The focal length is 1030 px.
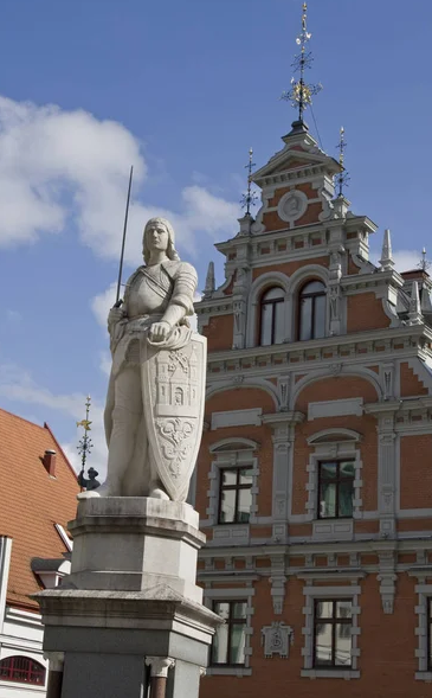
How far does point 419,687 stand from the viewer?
19.1m

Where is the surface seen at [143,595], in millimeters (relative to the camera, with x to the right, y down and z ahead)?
(-457, 1558, 6548)

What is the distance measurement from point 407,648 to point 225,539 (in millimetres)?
4496

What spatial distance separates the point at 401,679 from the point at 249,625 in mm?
3375

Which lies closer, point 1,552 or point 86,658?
point 86,658

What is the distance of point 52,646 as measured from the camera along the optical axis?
263 inches

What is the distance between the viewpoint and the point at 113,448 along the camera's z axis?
289 inches

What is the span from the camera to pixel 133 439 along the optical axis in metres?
7.33

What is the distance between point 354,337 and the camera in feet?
70.7

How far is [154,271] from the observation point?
7.76 meters

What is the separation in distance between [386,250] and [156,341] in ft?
51.7

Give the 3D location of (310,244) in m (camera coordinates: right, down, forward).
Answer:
(2.11, -2.32, 23.04)

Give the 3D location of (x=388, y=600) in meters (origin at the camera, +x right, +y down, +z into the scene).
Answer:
(3.32, 4.82, 19.86)

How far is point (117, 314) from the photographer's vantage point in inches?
301

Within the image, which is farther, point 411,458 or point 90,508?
point 411,458

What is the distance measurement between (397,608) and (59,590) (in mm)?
14247

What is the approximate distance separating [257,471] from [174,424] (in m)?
15.0

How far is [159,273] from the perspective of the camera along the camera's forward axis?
7750mm

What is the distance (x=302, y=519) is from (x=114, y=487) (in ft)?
47.6

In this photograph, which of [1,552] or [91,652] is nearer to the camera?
[91,652]

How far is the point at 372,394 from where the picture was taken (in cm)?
2125
